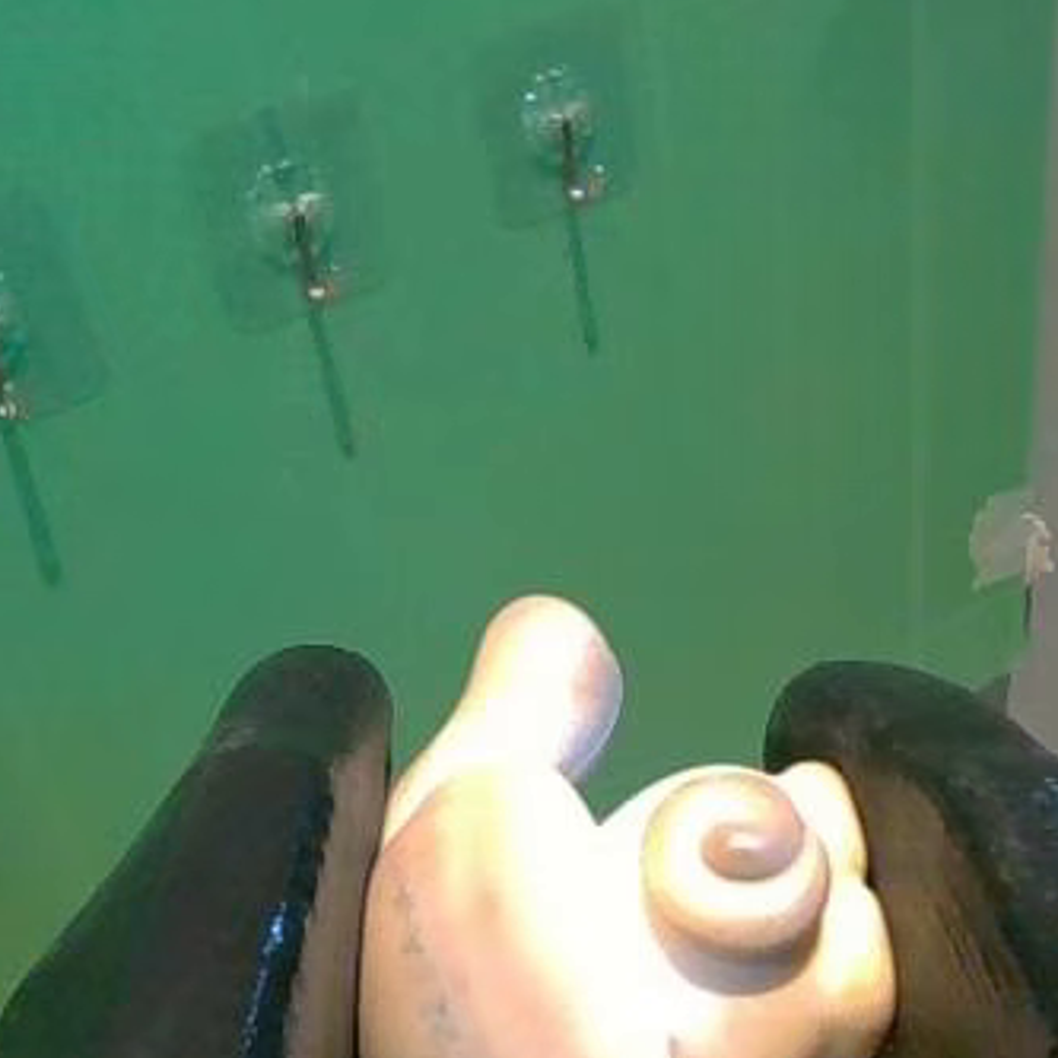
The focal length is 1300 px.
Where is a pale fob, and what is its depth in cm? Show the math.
Pixel: (589, 992)
Edges: (362, 985), (889, 974)
Span in the image = sqrt((889 - 362)^2 + (985 - 974)^2) = 527 px
Physical span: about 3.2 cm
Distance from the camera = focal length * physical span / span in the image = 1300 * 3.2 / 527 = 7.9 cm
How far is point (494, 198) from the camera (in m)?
0.38
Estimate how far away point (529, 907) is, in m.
0.07
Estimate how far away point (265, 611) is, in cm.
37.9
